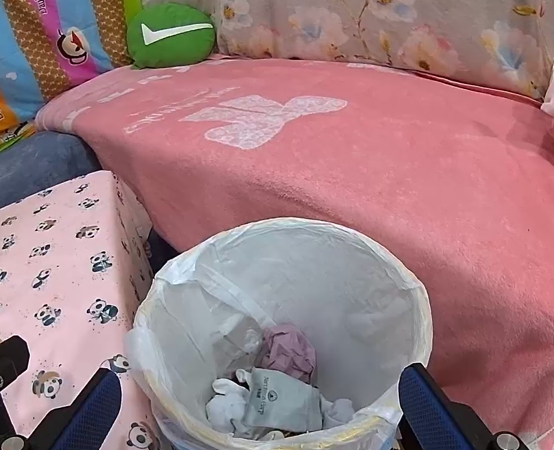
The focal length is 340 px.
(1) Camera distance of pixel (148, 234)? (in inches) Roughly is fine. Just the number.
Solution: 27
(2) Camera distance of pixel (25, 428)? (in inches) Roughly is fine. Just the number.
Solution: 7
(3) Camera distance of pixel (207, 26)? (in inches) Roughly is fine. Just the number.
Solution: 46
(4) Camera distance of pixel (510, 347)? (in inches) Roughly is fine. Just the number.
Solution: 10
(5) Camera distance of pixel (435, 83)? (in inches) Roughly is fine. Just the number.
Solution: 30
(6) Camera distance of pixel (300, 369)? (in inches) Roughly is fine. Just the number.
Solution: 16
